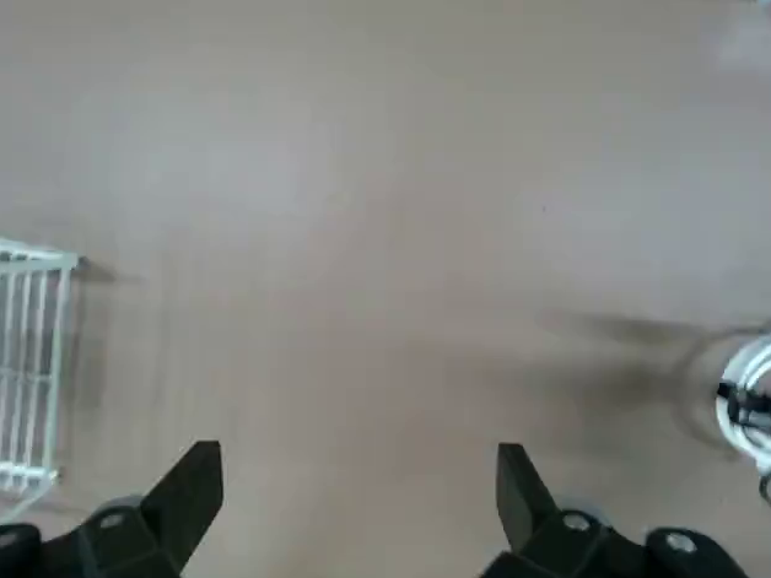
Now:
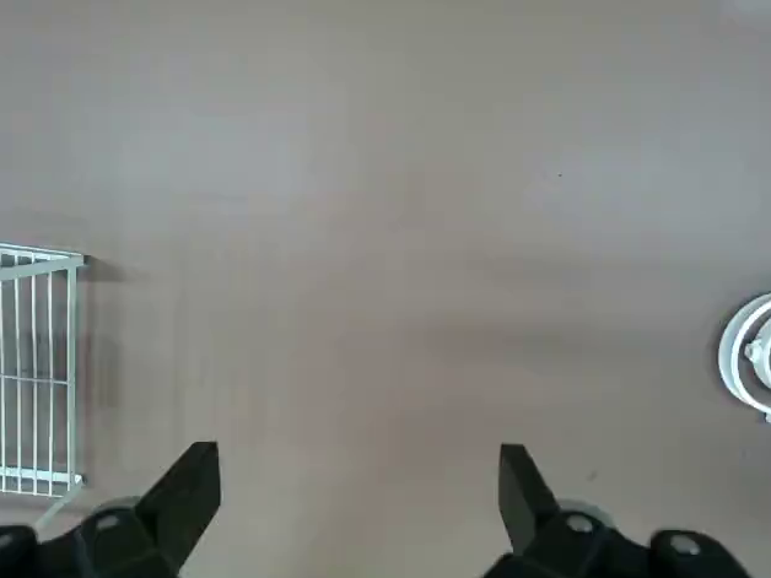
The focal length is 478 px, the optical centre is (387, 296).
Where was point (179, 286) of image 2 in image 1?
[167, 291]
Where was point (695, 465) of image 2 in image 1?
[666, 499]
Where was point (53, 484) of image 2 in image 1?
[28, 479]
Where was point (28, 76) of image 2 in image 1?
[40, 84]
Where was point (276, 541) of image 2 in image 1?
[245, 551]
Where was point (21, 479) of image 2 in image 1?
out of view
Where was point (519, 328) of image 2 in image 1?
[496, 351]
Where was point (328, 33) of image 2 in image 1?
[325, 59]
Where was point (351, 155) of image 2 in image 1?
[341, 175]
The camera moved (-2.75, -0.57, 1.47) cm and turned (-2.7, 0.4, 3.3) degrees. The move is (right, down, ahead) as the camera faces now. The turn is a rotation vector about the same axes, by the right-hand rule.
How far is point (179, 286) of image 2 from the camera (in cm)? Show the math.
In image 1: (167, 291)
Lens distortion: small
Corrected for the turn = (167, 291) rotated by (2.7, -0.4, -3.3) degrees = (162, 281)
Parallax in x = 162 − 179 = -17 px
Pixels from centre = 162 − 387 = -225 px
Depth = (focal length × move right − pixels from centre × move ahead) ÷ parallax = (478 × (-2.75) − (-225) × 1.47) ÷ (-17) = (-1314.5 − (-330.75)) ÷ (-17) = -983.75 ÷ (-17) = 57.9 cm
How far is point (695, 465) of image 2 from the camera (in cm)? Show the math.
In image 1: (666, 499)
Lens distortion: small
Corrected for the turn = (666, 499) rotated by (2.7, -0.4, -3.3) degrees = (667, 456)
Parallax in x = 667 − 695 = -28 px
Pixels from centre = 667 − 387 = 280 px
Depth = (focal length × move right − pixels from centre × move ahead) ÷ parallax = (478 × (-2.75) − 280 × 1.47) ÷ (-28) = (-1314.5 − 411.6) ÷ (-28) = -1726.1 ÷ (-28) = 61.6 cm
